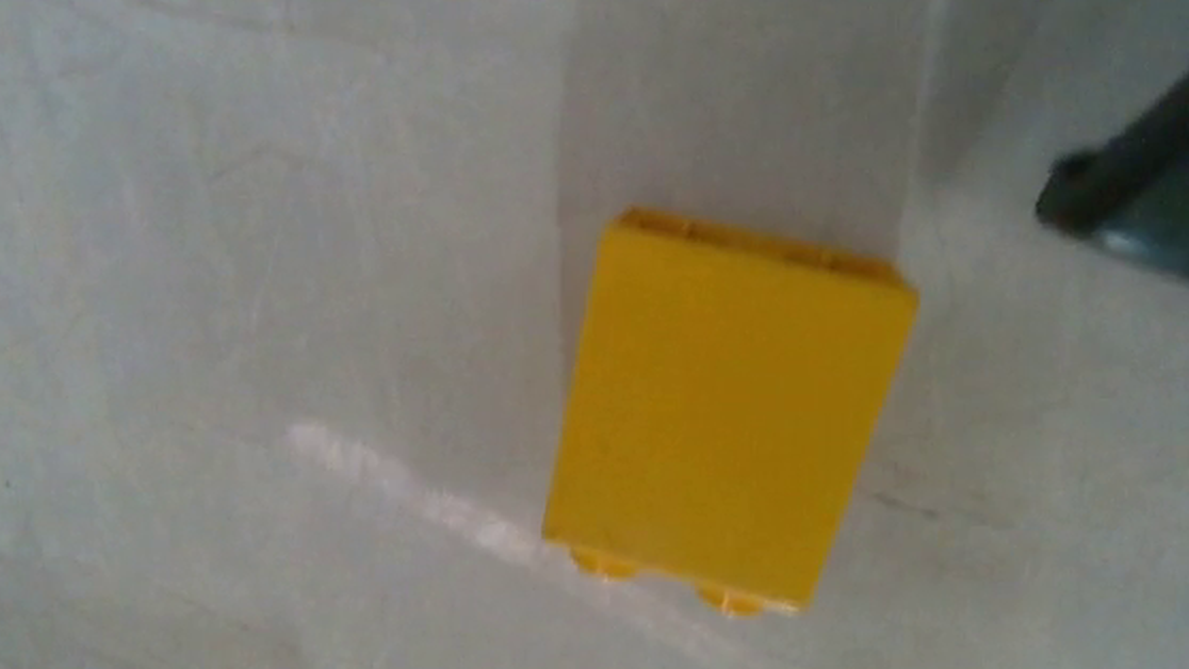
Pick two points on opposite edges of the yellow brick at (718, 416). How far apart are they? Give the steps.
Real size ≈ 3.2 cm
Opposite edges: (571, 383), (866, 450)
Apparent size = √((866 − 571)² + (450 − 383)²) = 303 px
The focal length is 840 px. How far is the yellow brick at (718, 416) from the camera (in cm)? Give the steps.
Depth = focal length × real size ÷ apparent size = 840 × 3.2 ÷ 303 = 8.9 cm
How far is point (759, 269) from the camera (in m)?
0.082
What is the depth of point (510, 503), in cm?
11.6
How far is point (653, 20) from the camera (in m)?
0.091
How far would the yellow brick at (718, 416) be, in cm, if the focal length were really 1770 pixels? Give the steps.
Depth = focal length × real size ÷ apparent size = 1770 × 3.2 ÷ 303 = 18.7 cm
